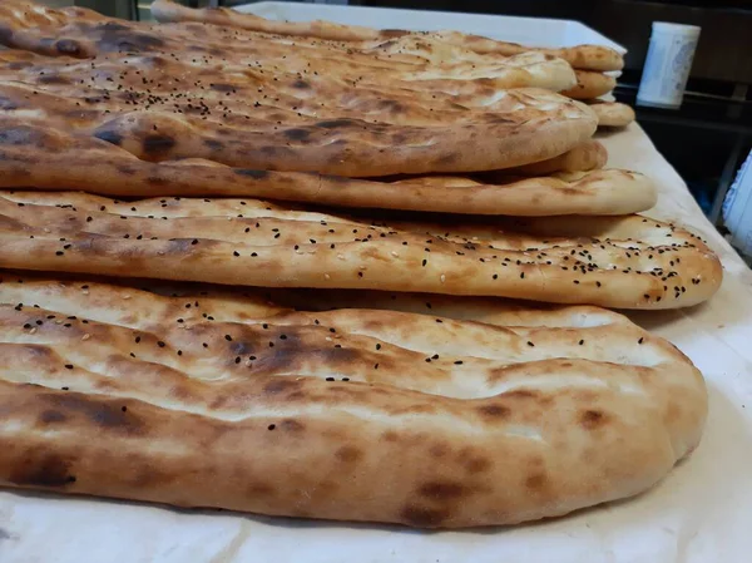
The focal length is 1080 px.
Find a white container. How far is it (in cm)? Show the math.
Location: (668, 64)
Endpoints: (656, 104), (679, 24)
Span in the image = √((679 - 656)² + (104 - 24)²) = 83 px
Real span ≈ 10.5 cm
Distance = focal length × real span / span in the image = 1080 × 10.5 / 83 = 136.6 cm
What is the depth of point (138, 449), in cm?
57.9
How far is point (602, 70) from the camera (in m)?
1.040
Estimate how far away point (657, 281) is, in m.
0.700
